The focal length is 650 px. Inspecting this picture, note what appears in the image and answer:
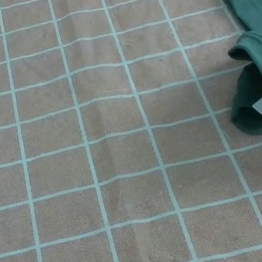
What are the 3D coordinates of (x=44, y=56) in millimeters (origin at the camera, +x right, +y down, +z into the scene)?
(-75, -65, 560)

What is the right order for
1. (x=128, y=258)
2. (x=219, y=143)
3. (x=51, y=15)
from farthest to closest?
1. (x=51, y=15)
2. (x=219, y=143)
3. (x=128, y=258)

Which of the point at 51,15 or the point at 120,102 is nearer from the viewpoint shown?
the point at 120,102

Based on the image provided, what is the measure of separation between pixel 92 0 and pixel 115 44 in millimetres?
69

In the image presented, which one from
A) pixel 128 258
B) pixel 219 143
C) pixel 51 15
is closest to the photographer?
pixel 128 258

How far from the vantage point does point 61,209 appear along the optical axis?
44.4 cm

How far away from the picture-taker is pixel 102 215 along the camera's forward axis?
436 millimetres

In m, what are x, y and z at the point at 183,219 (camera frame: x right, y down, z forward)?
(0.034, 0.058, 0.426)

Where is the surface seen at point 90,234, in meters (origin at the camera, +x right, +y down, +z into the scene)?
(-0.027, 0.069, 0.427)

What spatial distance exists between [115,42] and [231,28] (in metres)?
0.10

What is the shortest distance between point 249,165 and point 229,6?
0.580ft

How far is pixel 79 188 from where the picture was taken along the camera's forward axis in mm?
454

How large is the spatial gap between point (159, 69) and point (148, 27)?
5.6 centimetres

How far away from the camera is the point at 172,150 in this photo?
46.8 cm

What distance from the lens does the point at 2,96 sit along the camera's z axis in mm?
530

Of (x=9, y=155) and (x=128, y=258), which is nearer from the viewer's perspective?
(x=128, y=258)

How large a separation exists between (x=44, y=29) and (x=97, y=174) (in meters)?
0.18

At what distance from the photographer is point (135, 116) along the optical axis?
49.5cm

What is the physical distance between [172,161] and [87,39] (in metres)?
0.16

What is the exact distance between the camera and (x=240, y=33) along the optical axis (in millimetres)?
547

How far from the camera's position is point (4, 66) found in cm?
55.6

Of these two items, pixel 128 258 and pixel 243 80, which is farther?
pixel 243 80

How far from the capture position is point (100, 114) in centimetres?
49.8
